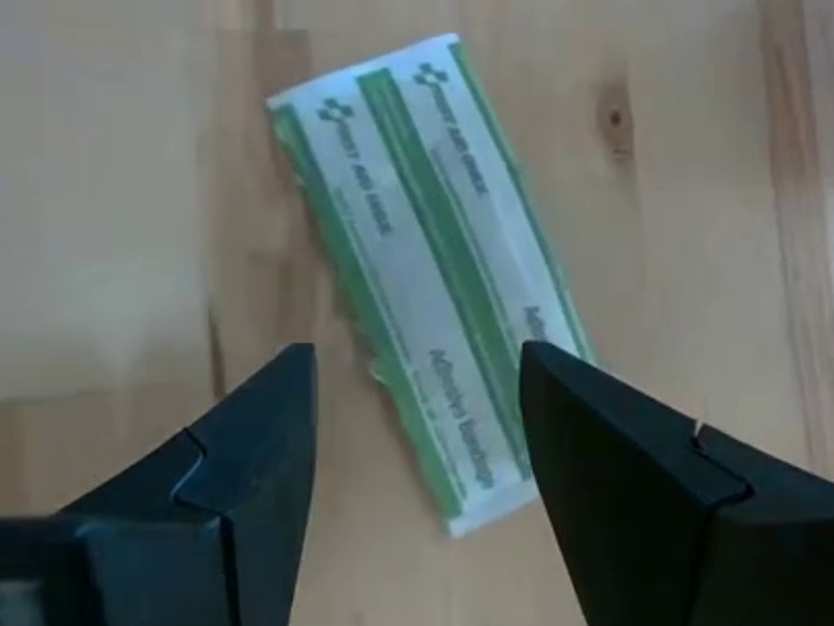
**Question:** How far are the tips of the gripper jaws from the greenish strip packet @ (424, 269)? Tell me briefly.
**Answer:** Distance from the claw tips to the greenish strip packet @ (424, 269) is estimated at 0.026 meters.

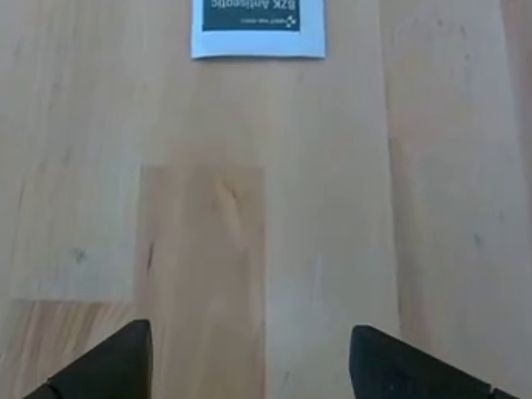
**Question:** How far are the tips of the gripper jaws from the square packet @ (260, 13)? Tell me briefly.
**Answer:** Distance from the claw tips to the square packet @ (260, 13) is estimated at 0.136 meters.

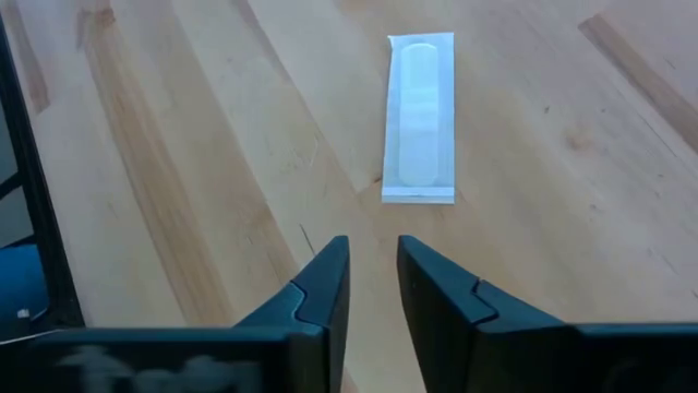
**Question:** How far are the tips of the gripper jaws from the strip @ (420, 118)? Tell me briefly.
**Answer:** Distance from the claw tips to the strip @ (420, 118) is estimated at 0.093 meters.

